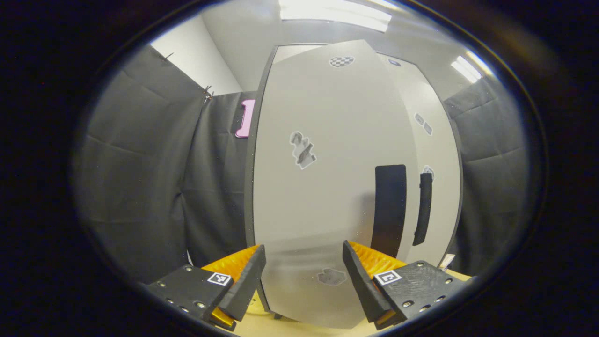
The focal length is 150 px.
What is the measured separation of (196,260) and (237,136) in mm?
1088

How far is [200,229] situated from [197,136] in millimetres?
724

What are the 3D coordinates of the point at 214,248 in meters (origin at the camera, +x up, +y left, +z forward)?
(-0.585, 0.570, 0.761)

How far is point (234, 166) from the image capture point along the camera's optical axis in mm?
857

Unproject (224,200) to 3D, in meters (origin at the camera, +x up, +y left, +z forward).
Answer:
(-0.199, 0.452, 0.806)

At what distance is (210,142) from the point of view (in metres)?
0.879

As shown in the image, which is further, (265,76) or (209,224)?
(209,224)

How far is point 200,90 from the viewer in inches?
34.50

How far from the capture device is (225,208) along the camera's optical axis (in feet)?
2.622

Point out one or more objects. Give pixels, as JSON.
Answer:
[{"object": "grey door", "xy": [327, 186]}]

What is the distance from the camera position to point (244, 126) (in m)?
0.931

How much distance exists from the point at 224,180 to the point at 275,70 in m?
0.746

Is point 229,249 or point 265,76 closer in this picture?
point 265,76

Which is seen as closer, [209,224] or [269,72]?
[269,72]

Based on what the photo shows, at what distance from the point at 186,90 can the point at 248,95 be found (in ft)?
1.737

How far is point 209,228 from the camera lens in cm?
76.3

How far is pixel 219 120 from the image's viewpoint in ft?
3.052

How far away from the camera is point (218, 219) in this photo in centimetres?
78.3
